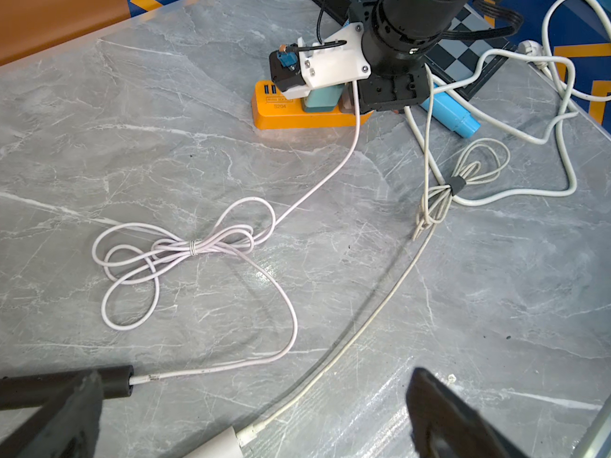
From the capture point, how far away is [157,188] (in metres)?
0.34

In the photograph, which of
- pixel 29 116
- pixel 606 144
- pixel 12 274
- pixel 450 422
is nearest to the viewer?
pixel 450 422

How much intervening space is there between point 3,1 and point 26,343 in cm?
36.9

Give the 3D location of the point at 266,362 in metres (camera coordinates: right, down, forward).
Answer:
(-0.042, 0.125, 0.325)

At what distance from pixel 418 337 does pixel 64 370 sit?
1.189 feet

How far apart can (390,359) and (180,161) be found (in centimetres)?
31.7

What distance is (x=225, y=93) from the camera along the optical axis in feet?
1.35

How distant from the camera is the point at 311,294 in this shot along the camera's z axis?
360mm

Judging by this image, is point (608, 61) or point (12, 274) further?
point (608, 61)

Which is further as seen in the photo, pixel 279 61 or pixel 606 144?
pixel 606 144

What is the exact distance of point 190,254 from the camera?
32.3 centimetres

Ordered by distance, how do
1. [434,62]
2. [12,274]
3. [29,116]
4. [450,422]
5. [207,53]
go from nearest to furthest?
[450,422]
[12,274]
[29,116]
[207,53]
[434,62]

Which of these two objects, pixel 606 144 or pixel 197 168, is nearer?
pixel 197 168

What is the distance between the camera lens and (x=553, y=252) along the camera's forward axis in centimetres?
46.8

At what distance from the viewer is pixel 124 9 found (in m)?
0.42

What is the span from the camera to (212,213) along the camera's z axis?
1.165ft

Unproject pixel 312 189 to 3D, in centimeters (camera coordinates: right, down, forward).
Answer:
(0.5, -4.7, 40.0)

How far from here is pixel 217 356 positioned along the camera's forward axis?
314mm

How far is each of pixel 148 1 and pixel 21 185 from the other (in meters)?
0.32

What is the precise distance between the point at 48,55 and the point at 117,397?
0.41m

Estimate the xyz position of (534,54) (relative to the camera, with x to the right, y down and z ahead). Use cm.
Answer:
(38.4, -28.3, 58.9)

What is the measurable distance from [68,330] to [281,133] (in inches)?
12.59

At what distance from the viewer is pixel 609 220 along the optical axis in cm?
51.1
